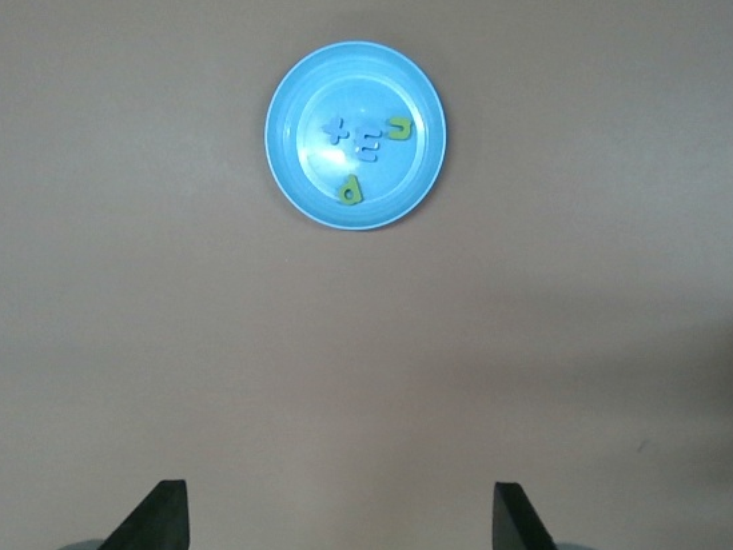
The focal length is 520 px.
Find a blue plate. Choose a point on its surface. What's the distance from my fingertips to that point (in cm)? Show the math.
Where the fingertips would meet: pixel (340, 511), depth ≈ 16.4 cm
Blue plate: pixel (355, 128), depth ≈ 58.2 cm
Ahead = object depth - fingertip depth = 58.2 - 16.4 = 41.8 cm
Right of the fingertips ≈ -0.9 cm
Down from the fingertips ≈ -27.3 cm
Distance = √(ahead² + right² + down²) = √(41.8² + (-0.9)² + (-27.3)²) = 49.9 cm
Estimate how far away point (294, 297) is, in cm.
62.7
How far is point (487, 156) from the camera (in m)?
0.59
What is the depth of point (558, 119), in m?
0.58
